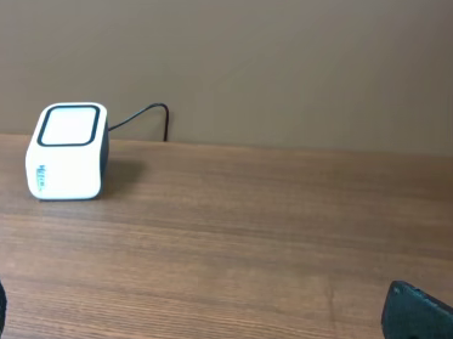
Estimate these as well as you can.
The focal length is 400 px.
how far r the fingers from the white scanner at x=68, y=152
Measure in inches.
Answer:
16 inches from the fingertips.
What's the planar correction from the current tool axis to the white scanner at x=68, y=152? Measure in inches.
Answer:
It's 6 inches left and 5 inches down.
